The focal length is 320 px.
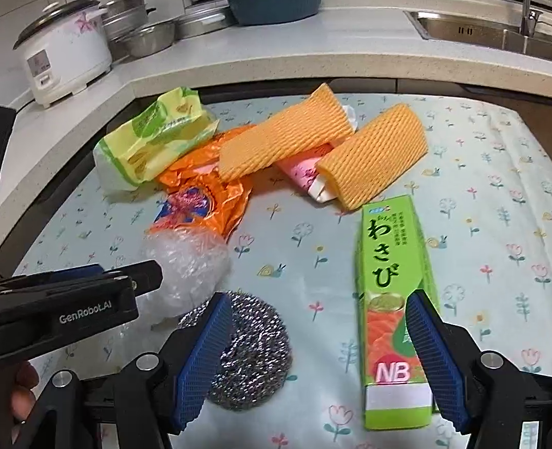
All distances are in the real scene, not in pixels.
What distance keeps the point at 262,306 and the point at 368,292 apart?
0.068 m

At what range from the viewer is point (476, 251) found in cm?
22.3

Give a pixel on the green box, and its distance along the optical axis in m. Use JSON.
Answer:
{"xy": [392, 300], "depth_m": 0.188}

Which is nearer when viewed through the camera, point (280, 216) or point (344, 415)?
point (344, 415)

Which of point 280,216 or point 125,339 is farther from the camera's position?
point 280,216

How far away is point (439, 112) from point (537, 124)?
0.237 meters

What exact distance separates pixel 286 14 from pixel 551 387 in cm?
85.4

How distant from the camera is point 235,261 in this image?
0.267m

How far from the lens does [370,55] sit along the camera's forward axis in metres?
0.422

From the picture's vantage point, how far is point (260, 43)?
55.2 cm

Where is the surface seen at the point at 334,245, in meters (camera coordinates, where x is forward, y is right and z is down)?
(0.260, 0.048, 0.017)

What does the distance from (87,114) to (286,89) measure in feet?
1.163

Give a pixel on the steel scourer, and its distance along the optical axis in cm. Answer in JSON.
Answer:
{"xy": [250, 351], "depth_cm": 17.0}

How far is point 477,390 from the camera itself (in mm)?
62

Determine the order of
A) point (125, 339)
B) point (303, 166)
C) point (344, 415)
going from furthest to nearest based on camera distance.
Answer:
point (303, 166) > point (125, 339) > point (344, 415)

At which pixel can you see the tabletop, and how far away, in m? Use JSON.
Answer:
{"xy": [497, 233], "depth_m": 0.229}

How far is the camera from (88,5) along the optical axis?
1.748 ft

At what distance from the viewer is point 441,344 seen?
3.15 inches

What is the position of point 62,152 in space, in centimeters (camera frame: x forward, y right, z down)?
(42.3, -34.9, -11.1)

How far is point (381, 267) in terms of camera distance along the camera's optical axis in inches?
8.12
